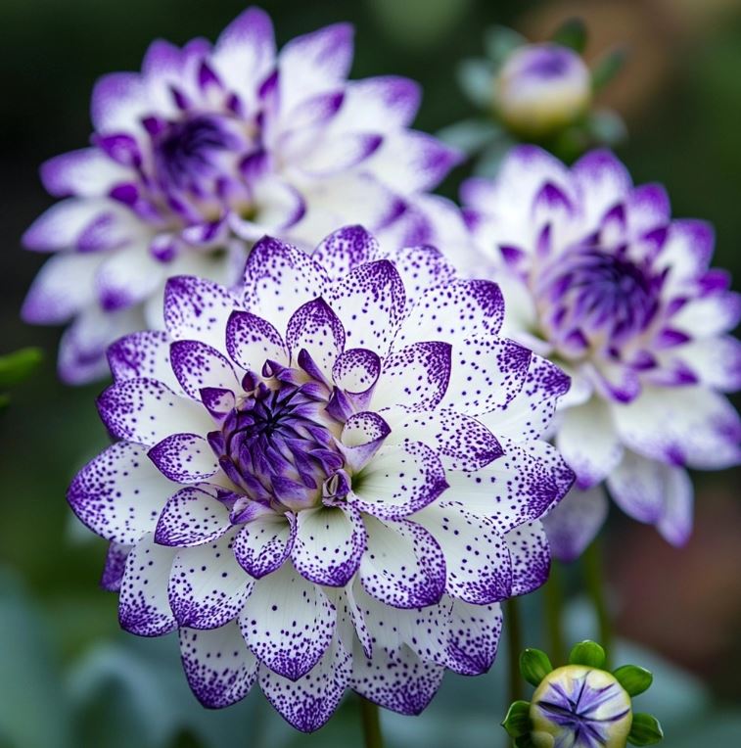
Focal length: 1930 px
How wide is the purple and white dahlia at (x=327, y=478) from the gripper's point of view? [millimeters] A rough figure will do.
96
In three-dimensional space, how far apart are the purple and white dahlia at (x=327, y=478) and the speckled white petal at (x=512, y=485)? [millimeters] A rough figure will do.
37
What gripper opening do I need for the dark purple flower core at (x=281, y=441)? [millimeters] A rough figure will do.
25
